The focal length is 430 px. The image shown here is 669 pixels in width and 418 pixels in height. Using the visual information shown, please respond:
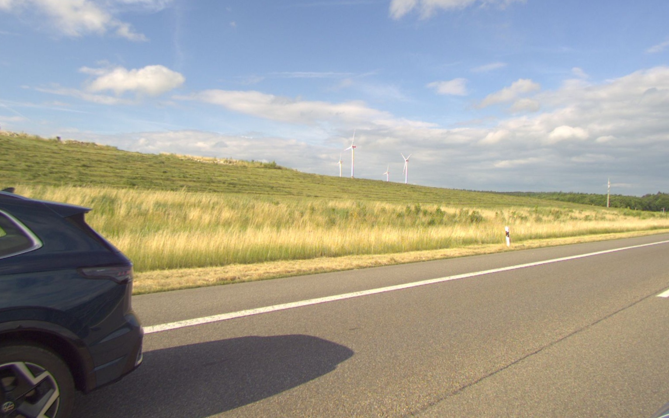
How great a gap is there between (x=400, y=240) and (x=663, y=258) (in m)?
9.30

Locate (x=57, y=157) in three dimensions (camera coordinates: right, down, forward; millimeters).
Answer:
(-30795, -5493, 46380)

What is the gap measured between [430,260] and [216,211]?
15.6 meters

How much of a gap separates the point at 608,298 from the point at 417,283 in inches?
135

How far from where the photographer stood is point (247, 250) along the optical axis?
46.4 ft

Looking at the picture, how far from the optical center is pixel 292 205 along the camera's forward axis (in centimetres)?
3721

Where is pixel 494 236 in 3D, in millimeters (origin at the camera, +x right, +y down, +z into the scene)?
(9249, 1523, 25863)

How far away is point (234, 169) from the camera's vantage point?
225 feet

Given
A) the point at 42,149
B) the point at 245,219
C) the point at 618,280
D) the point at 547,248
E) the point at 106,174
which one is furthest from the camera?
the point at 42,149

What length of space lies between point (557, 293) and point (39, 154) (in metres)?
52.4

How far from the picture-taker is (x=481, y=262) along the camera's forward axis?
13948 mm

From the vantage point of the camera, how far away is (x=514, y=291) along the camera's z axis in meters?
8.51

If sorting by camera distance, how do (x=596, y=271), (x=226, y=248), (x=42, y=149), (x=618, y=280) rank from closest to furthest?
(x=618, y=280)
(x=596, y=271)
(x=226, y=248)
(x=42, y=149)

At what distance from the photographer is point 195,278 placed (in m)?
9.71

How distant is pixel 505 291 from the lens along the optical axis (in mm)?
8611

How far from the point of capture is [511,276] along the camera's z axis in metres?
10.7

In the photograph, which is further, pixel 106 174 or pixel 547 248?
pixel 106 174

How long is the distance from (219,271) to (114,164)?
146ft

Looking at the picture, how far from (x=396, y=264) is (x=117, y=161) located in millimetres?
49425

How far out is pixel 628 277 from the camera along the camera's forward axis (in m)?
10.7

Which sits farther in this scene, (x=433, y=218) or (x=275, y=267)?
(x=433, y=218)

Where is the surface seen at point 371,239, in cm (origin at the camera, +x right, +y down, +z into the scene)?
(159, 128, 1894)

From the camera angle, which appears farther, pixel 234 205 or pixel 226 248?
pixel 234 205
